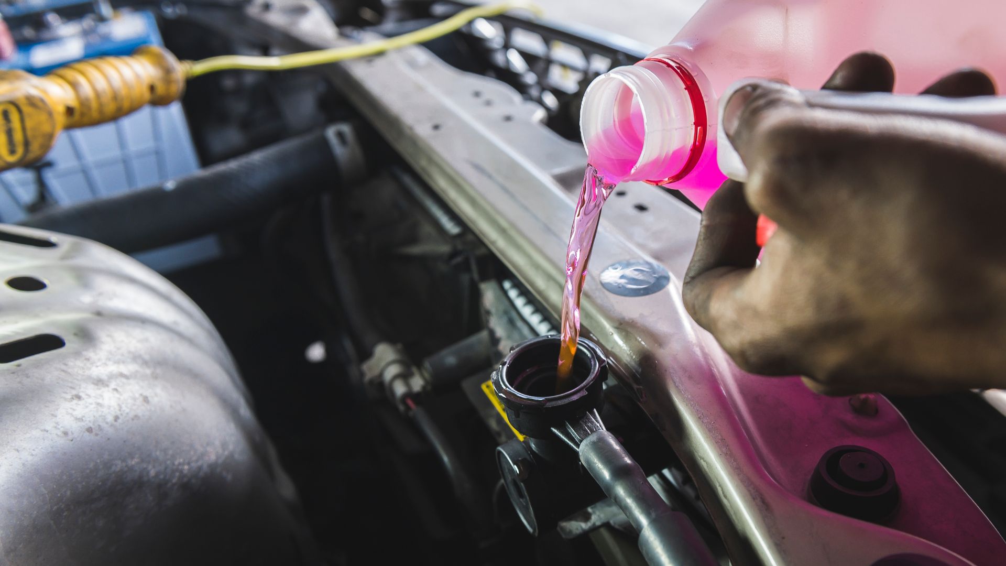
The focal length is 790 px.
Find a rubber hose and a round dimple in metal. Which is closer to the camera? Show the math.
Rubber hose: pixel (199, 197), depth: about 63.7 cm
Round dimple in metal: pixel (634, 278), depth: about 40.6 cm
Compare the depths: 40.6 < 63.7
Closer to the camera: round dimple in metal
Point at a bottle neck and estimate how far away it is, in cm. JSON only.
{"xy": [645, 122], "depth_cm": 32.6}
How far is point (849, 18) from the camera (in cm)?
39.4
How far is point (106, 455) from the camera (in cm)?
35.2
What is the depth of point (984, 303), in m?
0.222
